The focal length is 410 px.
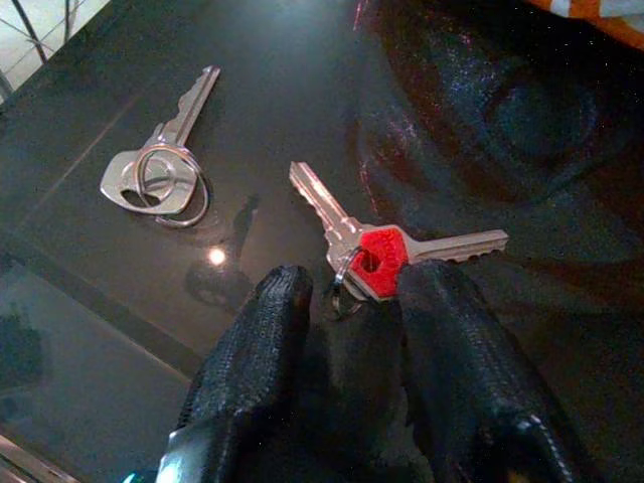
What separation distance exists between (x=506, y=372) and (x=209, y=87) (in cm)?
13.0

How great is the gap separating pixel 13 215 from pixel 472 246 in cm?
14.0

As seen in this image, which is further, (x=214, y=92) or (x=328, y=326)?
(x=214, y=92)

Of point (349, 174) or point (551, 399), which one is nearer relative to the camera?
point (551, 399)

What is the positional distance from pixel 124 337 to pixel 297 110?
9.4 centimetres

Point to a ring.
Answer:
[156,166]

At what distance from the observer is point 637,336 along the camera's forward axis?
119mm

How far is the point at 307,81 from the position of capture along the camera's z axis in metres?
0.152

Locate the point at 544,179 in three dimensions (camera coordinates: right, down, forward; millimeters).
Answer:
(77, -21, 141)

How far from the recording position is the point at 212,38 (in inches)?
6.15

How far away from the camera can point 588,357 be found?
0.381 feet

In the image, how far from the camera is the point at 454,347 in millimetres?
70

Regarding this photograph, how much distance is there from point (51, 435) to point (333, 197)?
0.097 meters

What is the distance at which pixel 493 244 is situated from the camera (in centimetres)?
12.2

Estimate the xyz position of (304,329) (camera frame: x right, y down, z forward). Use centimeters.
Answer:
(-0.4, 1.8, 8.1)

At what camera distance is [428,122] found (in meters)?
0.149

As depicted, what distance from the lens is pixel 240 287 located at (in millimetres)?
120

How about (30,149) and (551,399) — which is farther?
(30,149)
